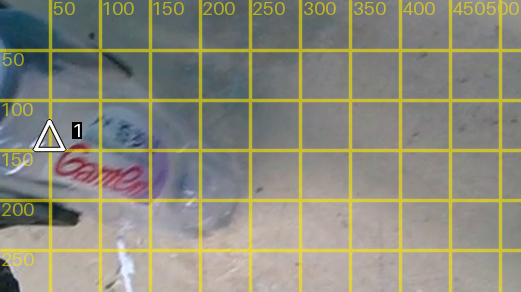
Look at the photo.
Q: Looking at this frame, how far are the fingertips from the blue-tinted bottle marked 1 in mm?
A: approx. 91 millimetres
